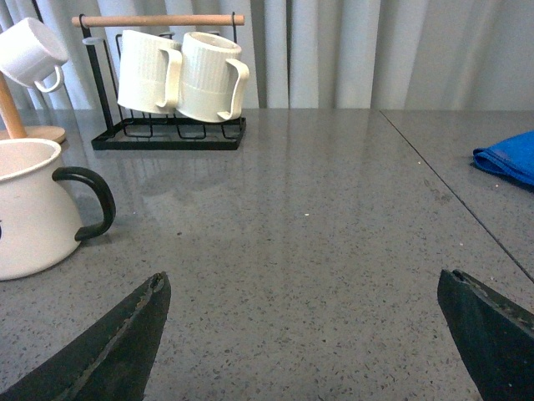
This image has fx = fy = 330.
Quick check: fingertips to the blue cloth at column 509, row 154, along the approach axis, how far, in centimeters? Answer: roughly 30.5 centimetres
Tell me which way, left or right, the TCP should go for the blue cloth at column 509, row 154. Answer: right
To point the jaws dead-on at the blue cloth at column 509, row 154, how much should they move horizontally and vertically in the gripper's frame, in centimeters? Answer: 28.7 centimetres to the right; 7.8 centimetres down
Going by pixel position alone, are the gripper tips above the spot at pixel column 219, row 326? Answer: yes
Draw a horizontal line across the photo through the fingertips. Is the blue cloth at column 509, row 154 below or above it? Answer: above
